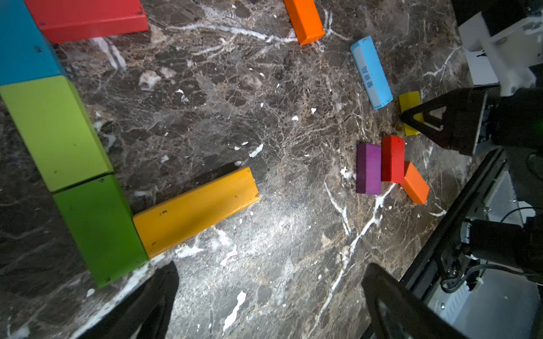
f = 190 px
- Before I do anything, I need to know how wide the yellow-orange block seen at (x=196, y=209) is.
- Around 3.0 cm.
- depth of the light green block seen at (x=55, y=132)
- Around 11.3 cm.
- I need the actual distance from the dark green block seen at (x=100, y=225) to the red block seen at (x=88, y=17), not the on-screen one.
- Around 12.6 cm.
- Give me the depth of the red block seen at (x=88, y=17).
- Around 12.3 cm.
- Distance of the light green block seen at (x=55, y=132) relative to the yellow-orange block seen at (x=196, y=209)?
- Around 9.3 cm.
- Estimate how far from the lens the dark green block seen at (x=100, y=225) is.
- Around 11.9 cm.
